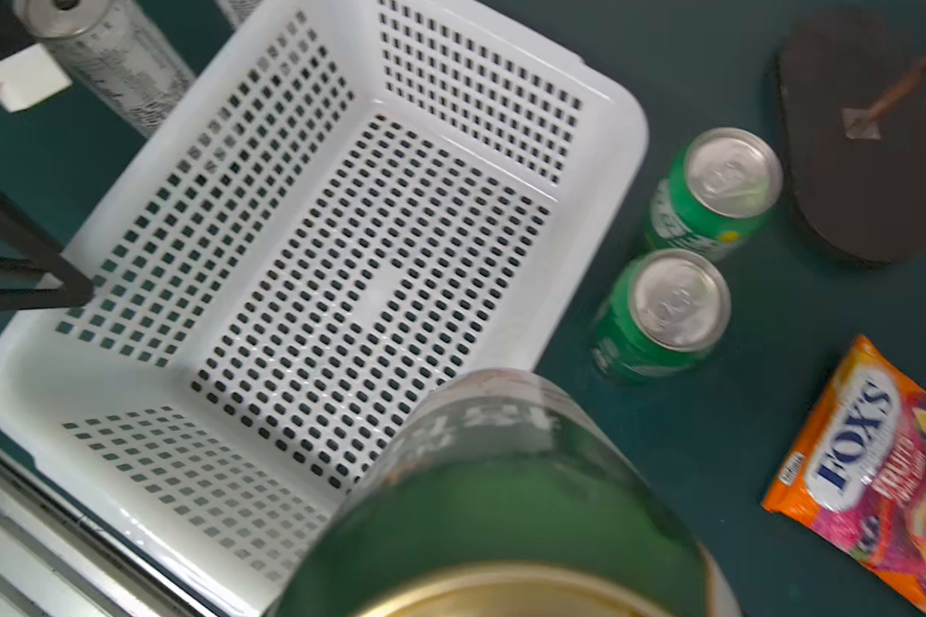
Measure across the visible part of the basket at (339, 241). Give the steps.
Real size: about 36.4 cm
Opposite edges: (121, 533), (519, 25)
Size in pixels = sqrt((519 - 121)^2 + (533 - 25)^2) = 645 px
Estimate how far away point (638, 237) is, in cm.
41.4
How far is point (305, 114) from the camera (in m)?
0.379
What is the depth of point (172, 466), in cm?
30.0
